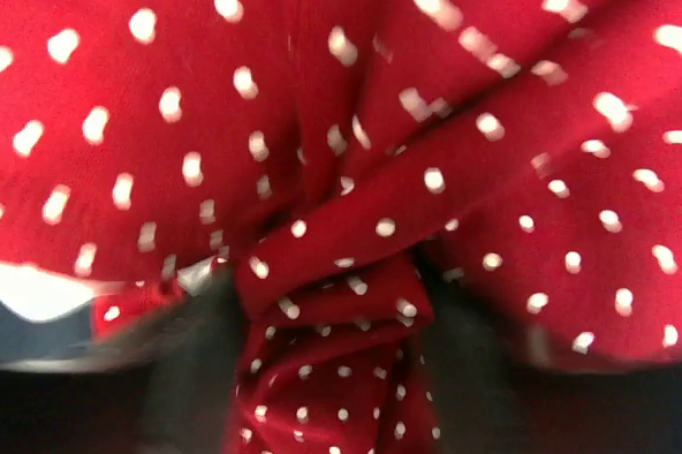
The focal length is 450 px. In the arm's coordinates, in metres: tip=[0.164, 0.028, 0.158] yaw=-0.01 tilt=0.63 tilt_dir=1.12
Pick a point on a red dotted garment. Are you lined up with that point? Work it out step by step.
Red dotted garment: pixel (474, 104)
Spot straight below the gripper: (328, 266)
Error right in the image ≈ 0.010 m
Error up in the image ≈ 0.056 m
Image right, in the arm's axes = (cos(yaw), sin(yaw)) = (cos(-0.01), sin(-0.01)) = (1.000, -0.010)
Image up, in the arm's axes = (-sin(yaw), cos(yaw)) = (0.010, 1.000)
Move = error right × image right + error up × image up = 0.010 × (1.000, -0.010) + 0.056 × (0.010, 1.000) = (0.011, 0.056) m
Target = tip + move = (0.164, 0.028) + (0.011, 0.056) = (0.175, 0.084) m
Length of the move = √(0.011² + 0.056²) = 0.057 m
Lined up (within 0.02 m)? 0.057 ≥ 0.02, so no
